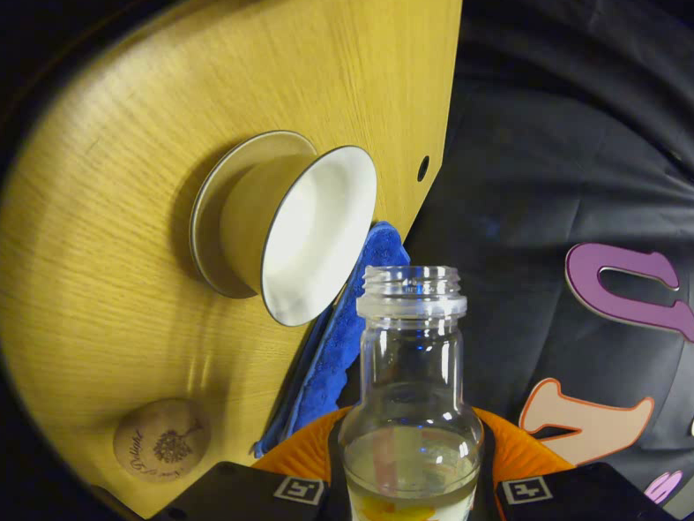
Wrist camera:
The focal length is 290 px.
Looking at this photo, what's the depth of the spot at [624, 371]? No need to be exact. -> 31 cm or so.
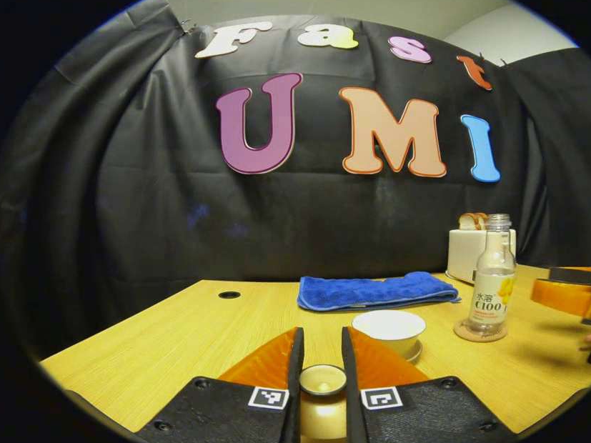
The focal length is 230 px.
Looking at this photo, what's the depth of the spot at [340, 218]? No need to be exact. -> 61 cm or so.
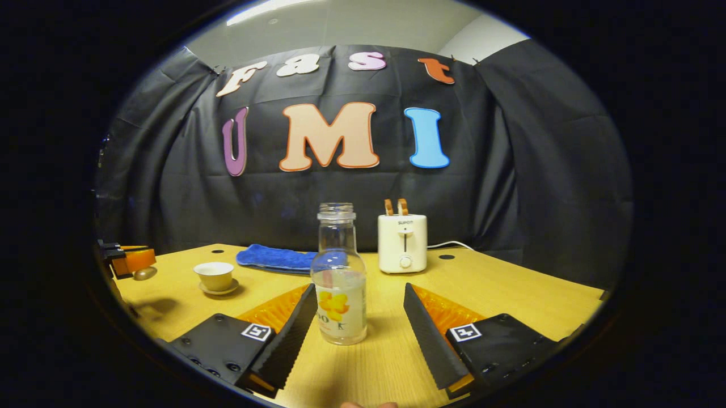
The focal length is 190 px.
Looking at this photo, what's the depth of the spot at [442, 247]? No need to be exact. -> 71 cm or so.
